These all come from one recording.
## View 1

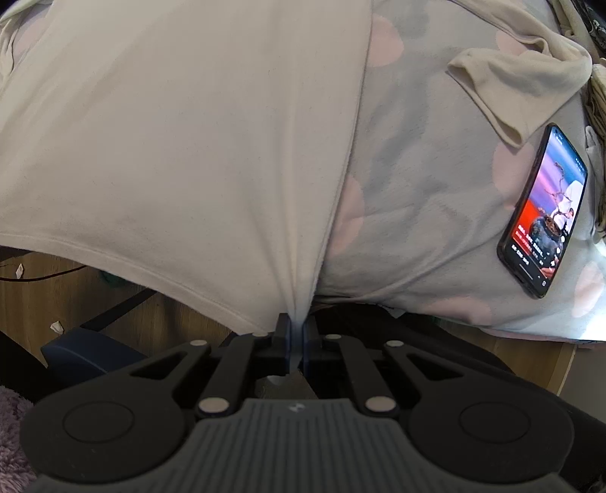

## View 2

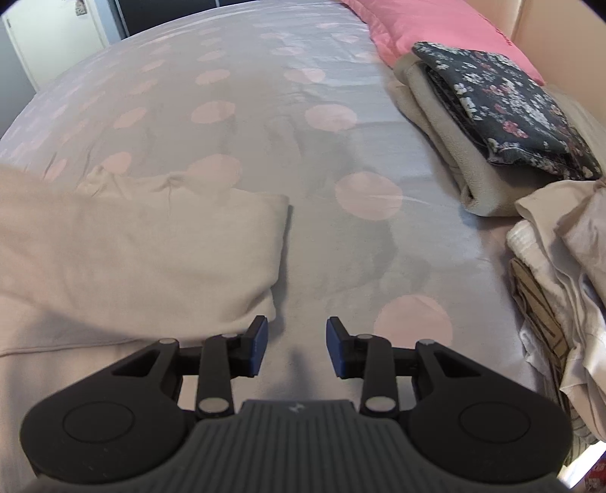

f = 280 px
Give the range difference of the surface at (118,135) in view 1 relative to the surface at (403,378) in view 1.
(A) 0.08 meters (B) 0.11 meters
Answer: B
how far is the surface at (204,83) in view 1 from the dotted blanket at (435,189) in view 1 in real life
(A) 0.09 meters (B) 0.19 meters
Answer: B
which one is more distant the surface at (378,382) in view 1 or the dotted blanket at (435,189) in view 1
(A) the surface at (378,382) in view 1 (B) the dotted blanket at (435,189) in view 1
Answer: B
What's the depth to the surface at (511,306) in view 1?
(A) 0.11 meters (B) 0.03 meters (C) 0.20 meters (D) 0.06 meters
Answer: C
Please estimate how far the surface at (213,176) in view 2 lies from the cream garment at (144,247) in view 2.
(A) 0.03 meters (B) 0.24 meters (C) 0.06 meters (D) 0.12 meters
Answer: D
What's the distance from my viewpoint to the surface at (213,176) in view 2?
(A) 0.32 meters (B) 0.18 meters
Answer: A
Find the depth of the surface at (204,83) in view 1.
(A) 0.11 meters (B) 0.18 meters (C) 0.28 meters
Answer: B
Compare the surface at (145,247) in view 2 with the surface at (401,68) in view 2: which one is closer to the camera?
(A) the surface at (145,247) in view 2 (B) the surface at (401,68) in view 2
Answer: A
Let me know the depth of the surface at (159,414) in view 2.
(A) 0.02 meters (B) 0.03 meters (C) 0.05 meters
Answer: C
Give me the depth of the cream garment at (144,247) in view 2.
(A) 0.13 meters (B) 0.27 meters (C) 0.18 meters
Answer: B
